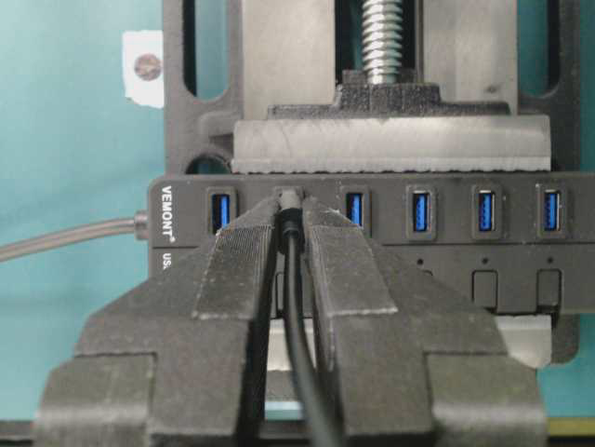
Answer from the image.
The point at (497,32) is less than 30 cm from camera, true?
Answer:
Yes
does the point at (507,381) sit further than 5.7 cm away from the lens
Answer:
Yes
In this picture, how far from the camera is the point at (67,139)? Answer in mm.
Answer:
Approx. 240 mm
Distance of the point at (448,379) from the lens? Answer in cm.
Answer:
Approx. 8.0 cm
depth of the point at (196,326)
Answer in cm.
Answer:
Approx. 9.0 cm
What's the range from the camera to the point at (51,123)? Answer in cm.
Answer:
Approx. 24.0 cm
